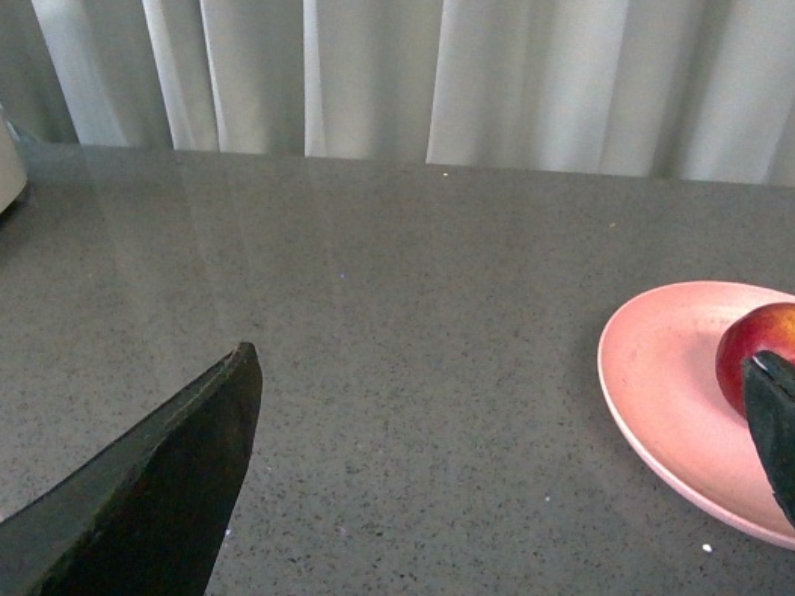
[request] Determine the left-right offset of the plate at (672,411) from the fingertips. Report lengths in millimeters.
[reply] Right: 147 mm
[request] Looking through the gripper camera, what's the vertical distance between the gripper's aim line and the plate? Report lengths in millimeters.
[reply] Down: 230 mm
[request] depth of the plate
Report lengths in millimeters.
[reply] 403 mm
